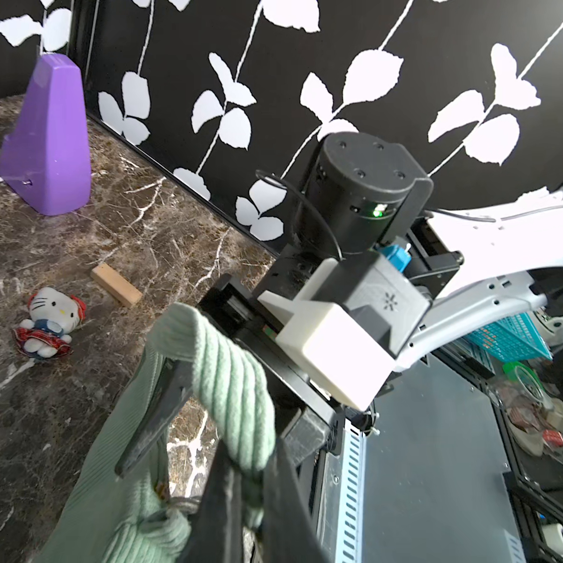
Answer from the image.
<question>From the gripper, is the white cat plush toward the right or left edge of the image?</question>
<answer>left</answer>
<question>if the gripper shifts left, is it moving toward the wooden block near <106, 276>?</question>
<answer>yes</answer>
